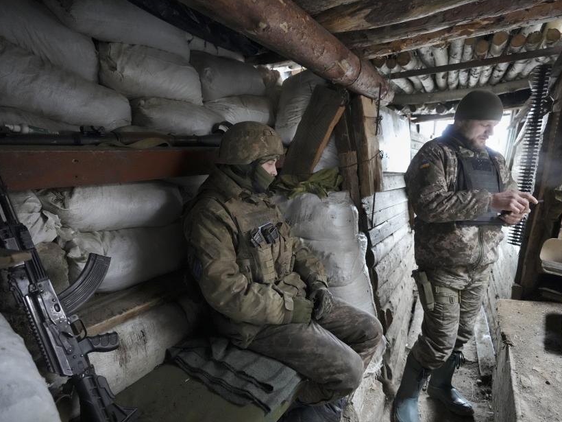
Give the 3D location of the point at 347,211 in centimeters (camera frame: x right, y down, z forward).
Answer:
(53, 0, 259)

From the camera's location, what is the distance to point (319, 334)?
180 cm

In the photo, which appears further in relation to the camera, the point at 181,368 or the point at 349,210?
the point at 349,210

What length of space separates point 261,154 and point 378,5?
108cm

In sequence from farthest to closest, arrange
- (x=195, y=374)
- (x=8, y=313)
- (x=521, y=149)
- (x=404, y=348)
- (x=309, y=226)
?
(x=521, y=149)
(x=404, y=348)
(x=309, y=226)
(x=195, y=374)
(x=8, y=313)

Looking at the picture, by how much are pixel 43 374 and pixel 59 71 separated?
141cm

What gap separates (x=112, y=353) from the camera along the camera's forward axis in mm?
1524

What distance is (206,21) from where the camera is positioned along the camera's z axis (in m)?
2.46

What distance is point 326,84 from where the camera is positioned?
9.10ft

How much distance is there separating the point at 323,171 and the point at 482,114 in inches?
49.5

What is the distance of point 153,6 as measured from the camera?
208 centimetres

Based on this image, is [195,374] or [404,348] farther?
[404,348]

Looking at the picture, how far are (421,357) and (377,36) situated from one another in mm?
2383

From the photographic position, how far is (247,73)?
9.38 ft

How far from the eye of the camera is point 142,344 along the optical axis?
1672 millimetres

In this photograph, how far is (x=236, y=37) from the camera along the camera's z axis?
2772 mm

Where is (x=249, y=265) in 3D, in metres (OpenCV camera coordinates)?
(-0.17, 0.31, 1.81)

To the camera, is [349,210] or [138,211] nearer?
[138,211]

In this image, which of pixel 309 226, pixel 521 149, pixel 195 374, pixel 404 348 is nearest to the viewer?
pixel 195 374

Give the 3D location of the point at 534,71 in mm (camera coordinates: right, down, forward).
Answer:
(2504, -1374, 3138)

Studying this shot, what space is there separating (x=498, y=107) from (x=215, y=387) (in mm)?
2466

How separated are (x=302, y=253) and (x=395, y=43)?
174cm

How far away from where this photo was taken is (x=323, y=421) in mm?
1964
